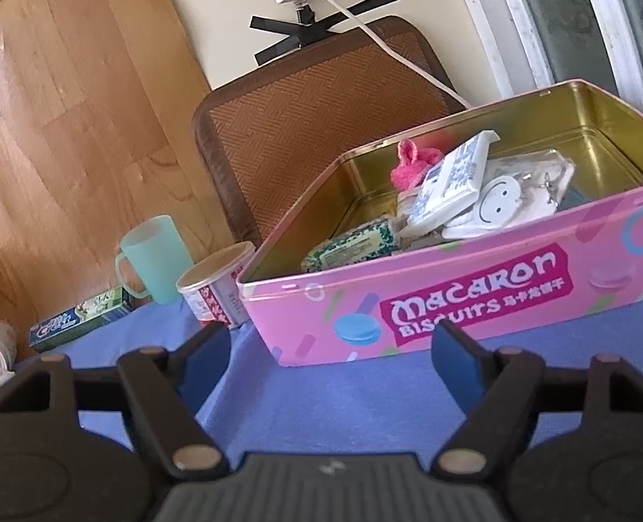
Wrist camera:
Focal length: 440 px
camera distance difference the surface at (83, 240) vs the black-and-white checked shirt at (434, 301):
no black-and-white checked shirt in view
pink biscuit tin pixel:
(492, 301)
